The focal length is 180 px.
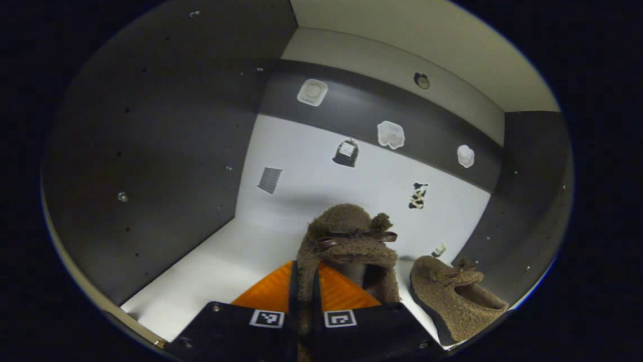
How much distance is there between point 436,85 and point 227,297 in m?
0.426

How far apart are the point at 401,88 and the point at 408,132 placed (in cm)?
7.7

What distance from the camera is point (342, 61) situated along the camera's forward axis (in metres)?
0.209

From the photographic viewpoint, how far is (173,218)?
124mm

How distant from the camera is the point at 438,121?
0.737 feet

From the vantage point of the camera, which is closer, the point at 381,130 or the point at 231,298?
the point at 231,298

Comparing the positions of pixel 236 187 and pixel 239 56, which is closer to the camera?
pixel 239 56

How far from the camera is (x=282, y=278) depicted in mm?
103

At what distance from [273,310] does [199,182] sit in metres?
0.158

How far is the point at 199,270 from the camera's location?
0.144 metres

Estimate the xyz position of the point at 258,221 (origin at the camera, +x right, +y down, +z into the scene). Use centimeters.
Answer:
(-10.7, 7.9, 28.7)

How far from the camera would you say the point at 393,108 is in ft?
0.740

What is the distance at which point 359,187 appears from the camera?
0.261 meters

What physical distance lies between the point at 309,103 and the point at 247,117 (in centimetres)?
8.7

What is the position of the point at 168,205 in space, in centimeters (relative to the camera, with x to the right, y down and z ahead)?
(-13.3, 2.4, 11.4)

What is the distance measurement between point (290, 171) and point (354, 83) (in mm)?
175

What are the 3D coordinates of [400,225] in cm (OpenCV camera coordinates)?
(13.5, 8.3, 27.6)

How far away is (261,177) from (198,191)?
11.3 cm

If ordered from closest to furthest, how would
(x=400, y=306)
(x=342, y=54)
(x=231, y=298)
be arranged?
(x=400, y=306) < (x=231, y=298) < (x=342, y=54)

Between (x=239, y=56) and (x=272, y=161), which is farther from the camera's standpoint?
(x=272, y=161)

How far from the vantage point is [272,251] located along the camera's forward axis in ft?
0.789

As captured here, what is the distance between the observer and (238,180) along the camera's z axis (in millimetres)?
259

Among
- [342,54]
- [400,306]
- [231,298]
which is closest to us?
[400,306]
